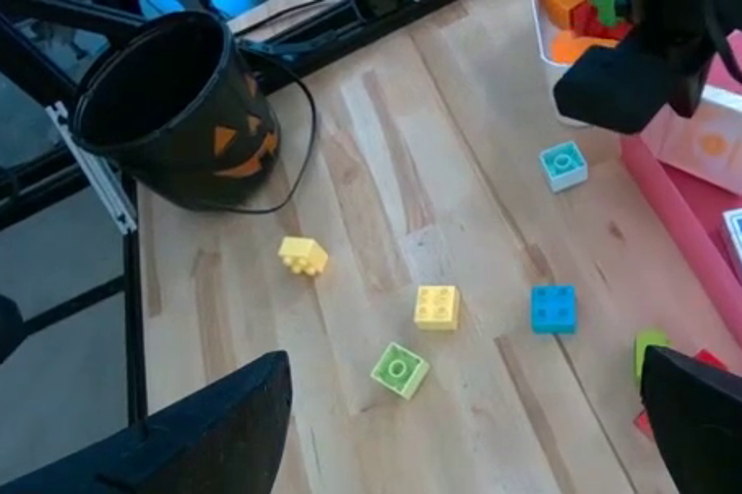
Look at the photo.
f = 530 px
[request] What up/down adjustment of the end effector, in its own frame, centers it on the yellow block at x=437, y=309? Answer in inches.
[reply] It's 4.4 in down.
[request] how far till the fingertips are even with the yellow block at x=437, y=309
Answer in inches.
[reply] 11.7 in more.
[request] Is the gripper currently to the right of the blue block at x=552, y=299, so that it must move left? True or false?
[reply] false
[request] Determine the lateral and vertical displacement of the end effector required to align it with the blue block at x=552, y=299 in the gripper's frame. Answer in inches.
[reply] The gripper should go 3.2 in right and 3.7 in down.
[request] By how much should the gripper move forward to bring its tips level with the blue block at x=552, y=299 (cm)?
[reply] 27.7 cm.
